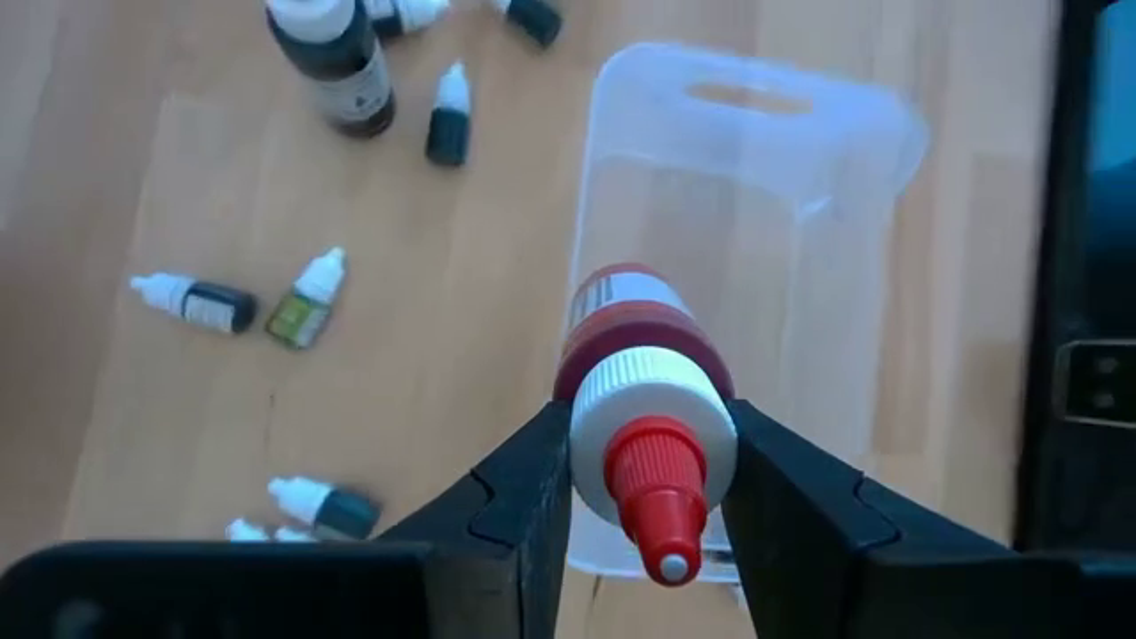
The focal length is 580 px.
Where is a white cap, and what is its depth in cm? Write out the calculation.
Pixel: (316, 284)
Edges: (310, 298), (336, 247)
Size in pixels = √((336 - 310)² + (298 - 247)²) = 57 px
Actual size ≈ 2.6 cm
Distance = focal length × actual size / size in pixels = 580 × 2.6 / 57 = 26.5 cm
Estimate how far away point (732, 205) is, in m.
0.31
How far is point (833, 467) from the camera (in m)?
0.07
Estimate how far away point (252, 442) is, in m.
0.26
